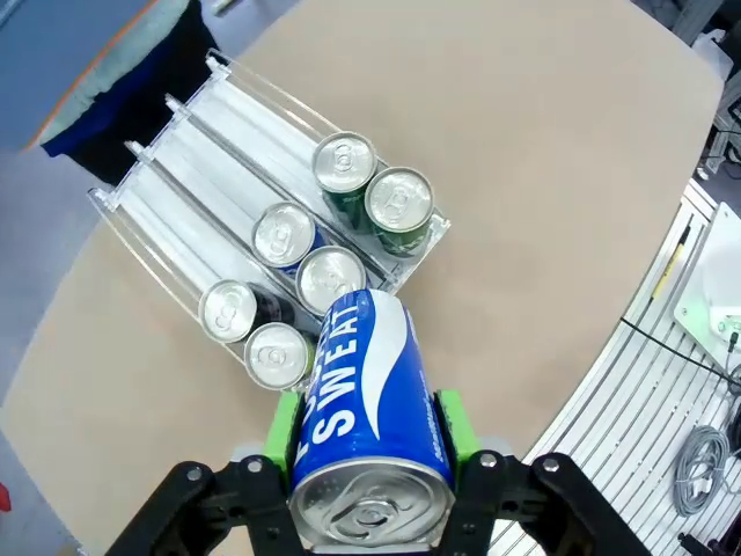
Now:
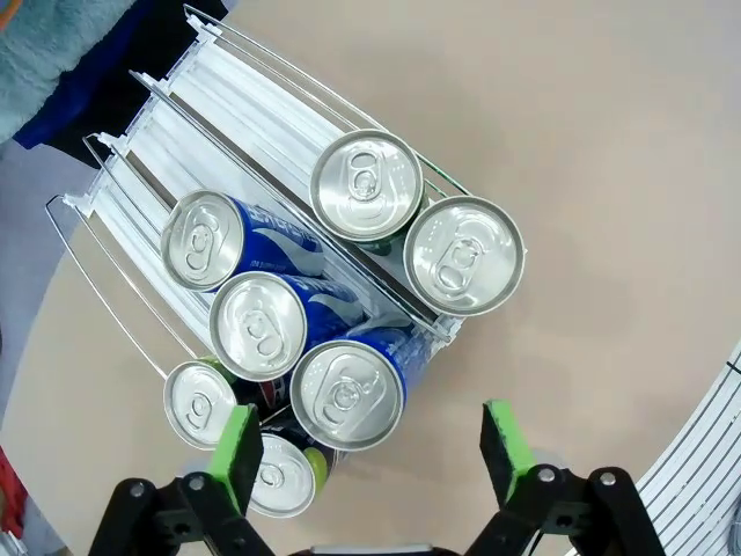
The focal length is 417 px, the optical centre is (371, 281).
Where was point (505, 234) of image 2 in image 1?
[424, 188]
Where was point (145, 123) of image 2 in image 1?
[167, 138]
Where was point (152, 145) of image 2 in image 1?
[173, 154]
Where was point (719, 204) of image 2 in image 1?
[605, 190]
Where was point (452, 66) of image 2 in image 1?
[400, 101]
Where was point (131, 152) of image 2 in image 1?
[155, 159]
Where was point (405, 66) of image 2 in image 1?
[367, 101]
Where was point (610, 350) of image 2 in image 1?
[521, 296]
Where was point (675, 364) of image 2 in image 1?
[577, 308]
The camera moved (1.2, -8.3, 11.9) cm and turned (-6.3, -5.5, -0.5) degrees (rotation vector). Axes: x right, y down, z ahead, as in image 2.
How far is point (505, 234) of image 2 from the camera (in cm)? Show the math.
Match in image 1: (424, 188)
Lens distortion: small
With the camera's turn undone = (424, 188) rotated by (6.3, 5.5, 0.5) degrees = (469, 137)
Shift in y = 137 - 234 = -97 px
Pixels from centre = 137 - 281 = -144 px
Depth = (focal length * move down - pixels from centre * move ahead) / shift = (417 * (-8.3) - (-144) * 11.9) / (-97) = (-3461.1 - (-1713.6)) / (-97) = -1747.5 / (-97) = 18.0 cm
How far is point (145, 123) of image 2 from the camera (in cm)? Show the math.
Match in image 1: (167, 138)
Lens distortion: too large to triangulate
Estimated depth ≈ 36.4 cm
